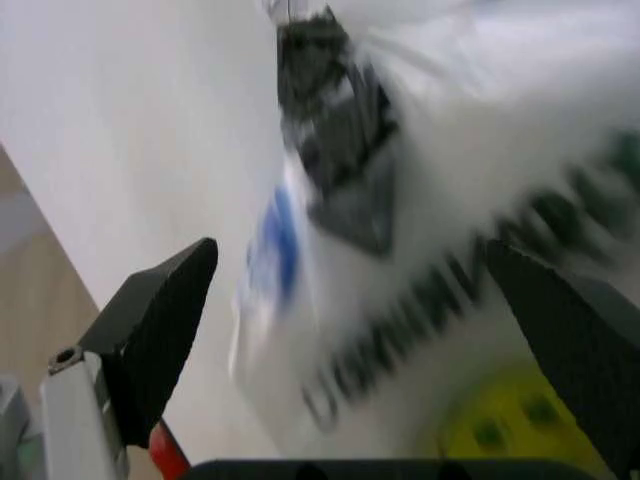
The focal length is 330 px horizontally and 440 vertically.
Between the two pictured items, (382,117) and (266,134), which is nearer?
(382,117)

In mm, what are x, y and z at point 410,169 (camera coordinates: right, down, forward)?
(57, -32, 198)

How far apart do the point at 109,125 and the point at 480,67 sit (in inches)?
18.76

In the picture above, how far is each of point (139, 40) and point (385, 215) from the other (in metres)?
0.319

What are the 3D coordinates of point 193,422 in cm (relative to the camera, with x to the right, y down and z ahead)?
(-25.4, 28.3, 66.8)

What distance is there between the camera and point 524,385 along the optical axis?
201 millimetres

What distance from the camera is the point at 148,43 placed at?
35.0 centimetres

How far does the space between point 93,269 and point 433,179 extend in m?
0.755

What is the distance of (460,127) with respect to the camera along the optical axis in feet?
0.574

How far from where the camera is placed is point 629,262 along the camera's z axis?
14.9 centimetres

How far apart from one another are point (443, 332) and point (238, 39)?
242 mm

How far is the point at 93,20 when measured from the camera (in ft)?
1.282

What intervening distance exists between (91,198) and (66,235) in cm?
22.7

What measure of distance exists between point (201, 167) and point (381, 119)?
24.1cm

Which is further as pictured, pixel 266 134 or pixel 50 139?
pixel 50 139

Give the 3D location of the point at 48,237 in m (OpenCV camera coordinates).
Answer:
(-1.532, -0.011, 1.840)

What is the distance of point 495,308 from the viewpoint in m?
0.199

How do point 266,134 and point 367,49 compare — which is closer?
point 367,49

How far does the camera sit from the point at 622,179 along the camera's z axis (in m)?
0.138

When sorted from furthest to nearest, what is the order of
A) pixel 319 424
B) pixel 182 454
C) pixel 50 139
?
pixel 182 454, pixel 50 139, pixel 319 424

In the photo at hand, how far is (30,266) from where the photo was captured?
176.1 centimetres

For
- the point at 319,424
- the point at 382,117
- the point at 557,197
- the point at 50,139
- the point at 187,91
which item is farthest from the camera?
the point at 50,139

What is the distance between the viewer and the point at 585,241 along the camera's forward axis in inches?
6.13
